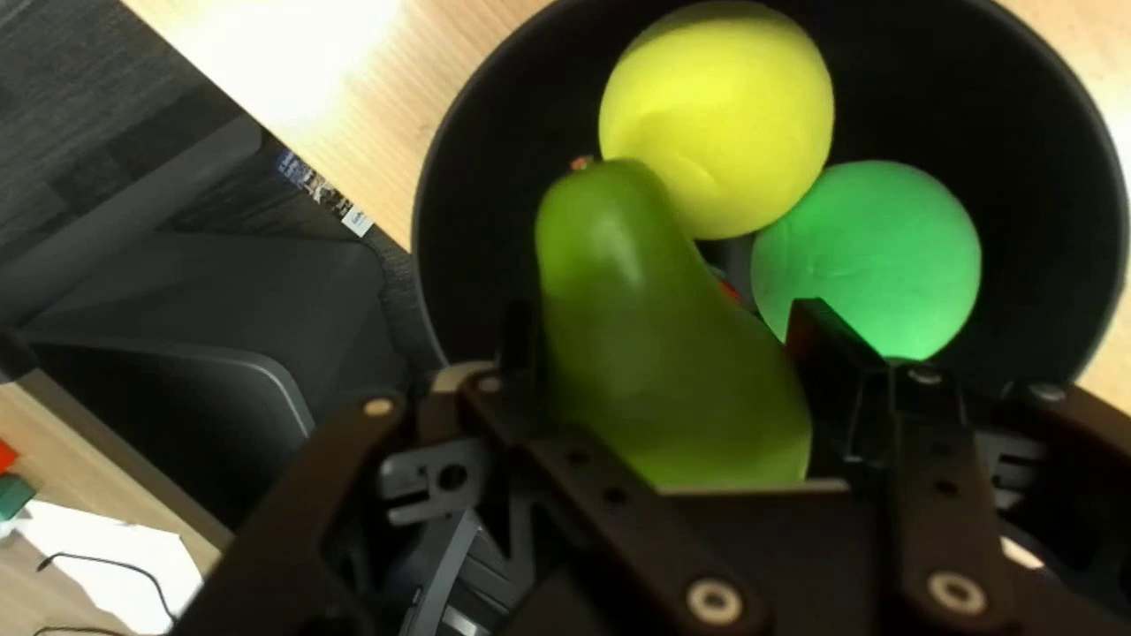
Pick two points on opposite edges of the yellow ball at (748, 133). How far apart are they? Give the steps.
True size ≈ 5.7 cm
Edge pixels: (638, 36), (810, 187)
Size in the image = √((810 − 638)² + (187 − 36)²) = 229 px
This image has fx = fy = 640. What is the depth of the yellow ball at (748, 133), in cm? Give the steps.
Depth = focal length × true size / size in the image = 640 × 5.7 / 229 = 15.9 cm
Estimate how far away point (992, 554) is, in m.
0.075
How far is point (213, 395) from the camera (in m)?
1.050
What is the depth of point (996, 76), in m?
0.140
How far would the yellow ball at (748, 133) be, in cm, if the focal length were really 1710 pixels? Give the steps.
Depth = focal length × true size / size in the image = 1710 × 5.7 / 229 = 42.6 cm
